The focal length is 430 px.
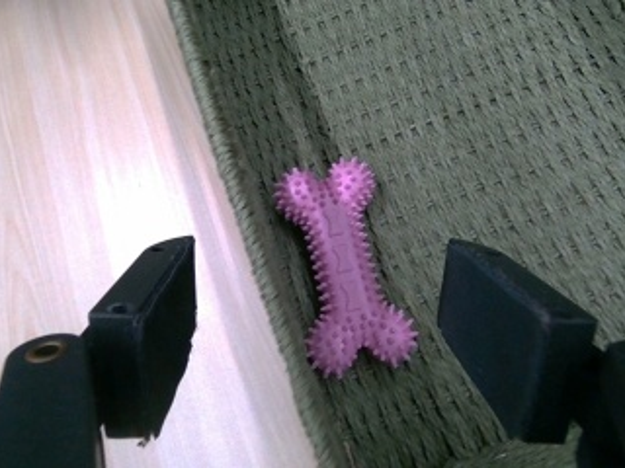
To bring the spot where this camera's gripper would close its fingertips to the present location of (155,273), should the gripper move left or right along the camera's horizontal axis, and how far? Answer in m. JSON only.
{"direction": "left", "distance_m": 0.029}

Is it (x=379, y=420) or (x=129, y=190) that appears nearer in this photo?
(x=379, y=420)

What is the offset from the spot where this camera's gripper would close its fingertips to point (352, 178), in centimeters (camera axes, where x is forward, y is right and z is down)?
(12.7, 2.3, -3.8)

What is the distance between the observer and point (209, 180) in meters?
0.28

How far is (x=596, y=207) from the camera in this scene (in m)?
0.26

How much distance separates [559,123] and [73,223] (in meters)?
0.32

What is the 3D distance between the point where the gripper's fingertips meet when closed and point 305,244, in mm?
147

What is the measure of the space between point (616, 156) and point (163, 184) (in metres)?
0.28

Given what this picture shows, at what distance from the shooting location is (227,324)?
25.7 cm

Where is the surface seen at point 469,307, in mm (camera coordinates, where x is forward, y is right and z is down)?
(93, 33, 15)

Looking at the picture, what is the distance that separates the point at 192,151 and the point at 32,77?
0.15 meters

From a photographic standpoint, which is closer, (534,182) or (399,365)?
(399,365)

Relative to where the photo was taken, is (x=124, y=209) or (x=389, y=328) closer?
(x=389, y=328)

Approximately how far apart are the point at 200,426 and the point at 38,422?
217mm

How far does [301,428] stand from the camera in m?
0.24

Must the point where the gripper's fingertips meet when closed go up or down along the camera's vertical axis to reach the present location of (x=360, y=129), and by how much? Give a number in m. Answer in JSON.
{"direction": "up", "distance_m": 0.074}

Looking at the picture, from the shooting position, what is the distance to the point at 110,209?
11.11 inches

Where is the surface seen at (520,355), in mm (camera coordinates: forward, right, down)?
(76, 35, 21)

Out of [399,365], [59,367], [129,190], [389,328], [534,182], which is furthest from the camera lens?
[129,190]

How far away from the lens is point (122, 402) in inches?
2.69

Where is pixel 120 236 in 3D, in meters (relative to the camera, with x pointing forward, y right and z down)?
(0.277, -0.130, 0.002)

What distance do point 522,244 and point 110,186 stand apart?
26.6cm

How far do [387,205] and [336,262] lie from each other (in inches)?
2.27

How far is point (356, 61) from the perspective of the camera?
0.29m

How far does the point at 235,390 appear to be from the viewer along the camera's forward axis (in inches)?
9.76

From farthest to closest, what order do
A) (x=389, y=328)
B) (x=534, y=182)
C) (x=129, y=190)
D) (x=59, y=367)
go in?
1. (x=129, y=190)
2. (x=534, y=182)
3. (x=389, y=328)
4. (x=59, y=367)

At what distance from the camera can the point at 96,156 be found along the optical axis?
29.3 centimetres
